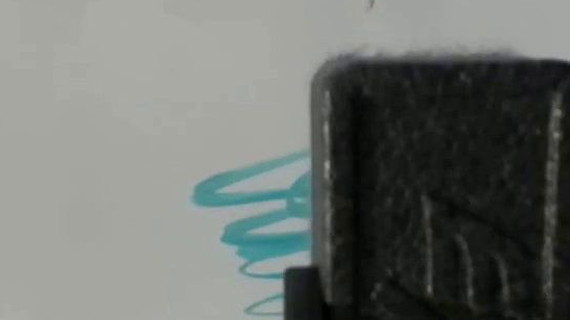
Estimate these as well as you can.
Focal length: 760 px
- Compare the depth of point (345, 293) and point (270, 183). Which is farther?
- point (270, 183)
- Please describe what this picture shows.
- The picture shows a pale surface with looping teal scribbles, partly covered by a dark, fuzzy-edged block on the right.
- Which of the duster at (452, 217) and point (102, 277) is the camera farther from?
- point (102, 277)
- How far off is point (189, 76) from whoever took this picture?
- 284 millimeters
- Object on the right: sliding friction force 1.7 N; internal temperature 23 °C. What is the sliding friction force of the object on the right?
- The sliding friction force of the object on the right is 1.7 N.
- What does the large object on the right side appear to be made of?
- It appears to be made of a felt-like, fibrous material.
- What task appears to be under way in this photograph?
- The task appears to be wiping marker scribbles off a pale surface.
